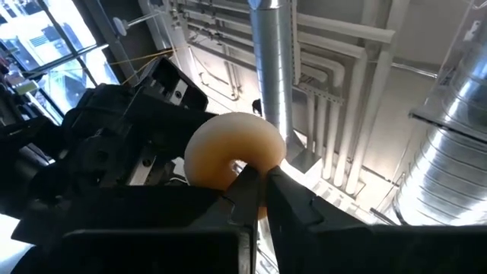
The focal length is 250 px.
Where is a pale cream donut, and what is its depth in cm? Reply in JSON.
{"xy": [237, 136], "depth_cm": 9.7}
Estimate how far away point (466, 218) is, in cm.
158.6
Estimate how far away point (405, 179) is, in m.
1.862
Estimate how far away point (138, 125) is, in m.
0.151
